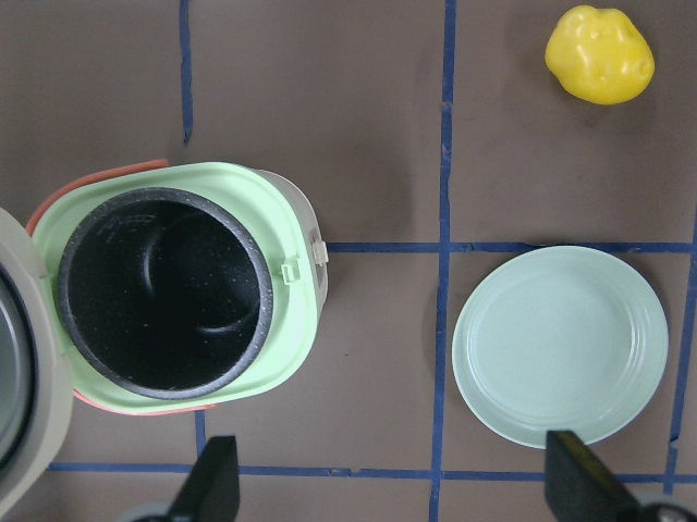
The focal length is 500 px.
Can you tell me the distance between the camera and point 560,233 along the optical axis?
48.1 centimetres

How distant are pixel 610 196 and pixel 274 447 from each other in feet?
1.371

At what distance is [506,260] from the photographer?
1.600 ft

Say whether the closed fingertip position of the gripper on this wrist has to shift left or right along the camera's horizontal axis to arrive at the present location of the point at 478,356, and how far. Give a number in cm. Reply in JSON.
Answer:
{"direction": "right", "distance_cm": 10.9}

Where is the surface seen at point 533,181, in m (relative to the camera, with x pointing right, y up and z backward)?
(0.168, 0.072, -0.474)

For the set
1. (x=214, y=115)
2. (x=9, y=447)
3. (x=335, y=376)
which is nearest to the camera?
(x=9, y=447)

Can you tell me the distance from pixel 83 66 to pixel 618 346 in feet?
1.897

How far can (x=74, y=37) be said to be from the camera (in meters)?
0.471

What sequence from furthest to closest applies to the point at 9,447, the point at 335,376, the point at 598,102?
1. the point at 335,376
2. the point at 598,102
3. the point at 9,447

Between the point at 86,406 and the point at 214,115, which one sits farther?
the point at 86,406

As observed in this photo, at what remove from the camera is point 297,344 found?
34.9cm

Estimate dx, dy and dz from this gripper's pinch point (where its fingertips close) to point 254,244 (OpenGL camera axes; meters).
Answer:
(-0.075, 0.069, -0.161)

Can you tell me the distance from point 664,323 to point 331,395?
1.077ft

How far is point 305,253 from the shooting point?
33.7 centimetres

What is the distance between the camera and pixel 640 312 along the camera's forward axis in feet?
1.562

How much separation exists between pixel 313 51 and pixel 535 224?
26.4 cm

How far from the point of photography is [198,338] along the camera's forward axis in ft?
1.406

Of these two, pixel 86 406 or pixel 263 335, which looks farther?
pixel 86 406

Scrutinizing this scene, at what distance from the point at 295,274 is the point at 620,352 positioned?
0.345 m

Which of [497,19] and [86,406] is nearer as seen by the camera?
[497,19]

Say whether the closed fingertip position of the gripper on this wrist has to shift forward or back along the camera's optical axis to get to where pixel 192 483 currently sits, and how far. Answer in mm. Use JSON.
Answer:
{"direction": "back", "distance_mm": 41}

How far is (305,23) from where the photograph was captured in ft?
1.511

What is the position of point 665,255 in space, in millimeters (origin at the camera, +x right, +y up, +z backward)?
(297, 3, -479)

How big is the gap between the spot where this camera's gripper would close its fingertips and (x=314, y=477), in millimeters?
414

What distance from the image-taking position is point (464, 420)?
0.515 metres

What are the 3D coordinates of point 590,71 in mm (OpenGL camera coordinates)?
(195, 155, -416)

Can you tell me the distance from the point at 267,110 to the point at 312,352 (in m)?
0.242
